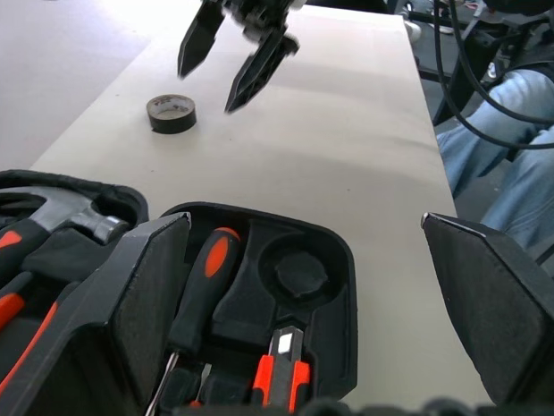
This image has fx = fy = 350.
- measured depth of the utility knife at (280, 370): 19 cm
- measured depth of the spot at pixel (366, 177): 34 cm
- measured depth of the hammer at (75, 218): 25 cm
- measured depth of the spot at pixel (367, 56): 53 cm
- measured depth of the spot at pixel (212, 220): 26 cm
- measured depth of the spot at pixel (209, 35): 32 cm
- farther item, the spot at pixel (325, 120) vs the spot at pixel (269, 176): the spot at pixel (325, 120)
